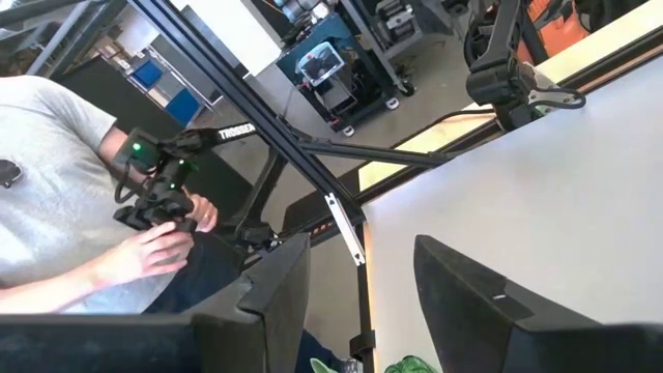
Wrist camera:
the spot at pixel (132, 116) camera range:
8 feet
depth offset the spot at pixel (48, 52) relative to the spot at pixel (554, 268):
10 feet
more distant: the spot at pixel (567, 286) or the spot at pixel (224, 183):
The spot at pixel (224, 183)
